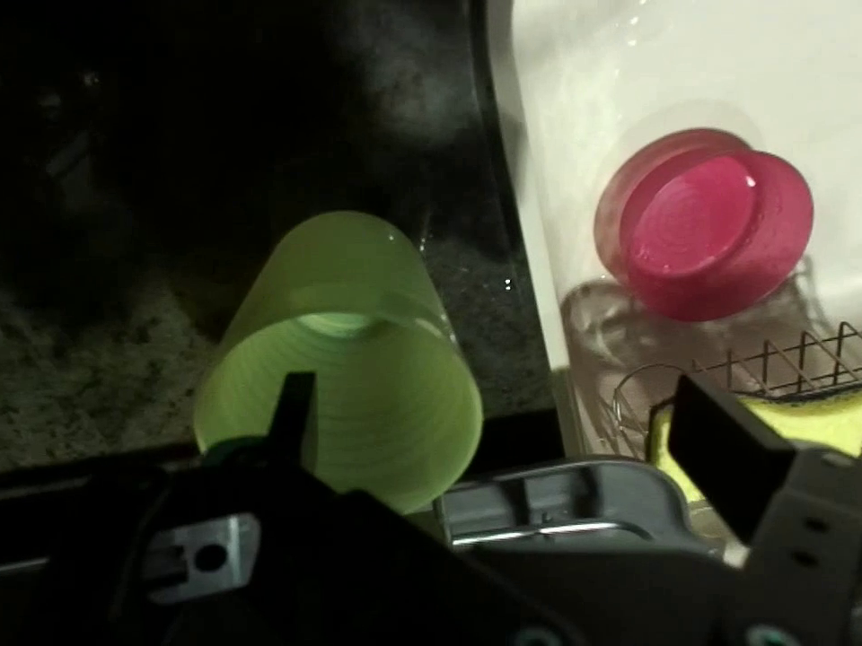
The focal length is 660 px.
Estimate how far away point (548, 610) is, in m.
0.07
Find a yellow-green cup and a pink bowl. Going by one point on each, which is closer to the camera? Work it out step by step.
Yellow-green cup: pixel (395, 371), depth: about 22.2 cm
Pink bowl: pixel (703, 225), depth: about 46.4 cm
Comparison: 22.2 < 46.4
Closer to the camera: yellow-green cup
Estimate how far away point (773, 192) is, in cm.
43.6
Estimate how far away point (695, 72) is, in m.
0.41
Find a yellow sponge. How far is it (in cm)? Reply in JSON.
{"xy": [831, 420], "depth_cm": 35.5}
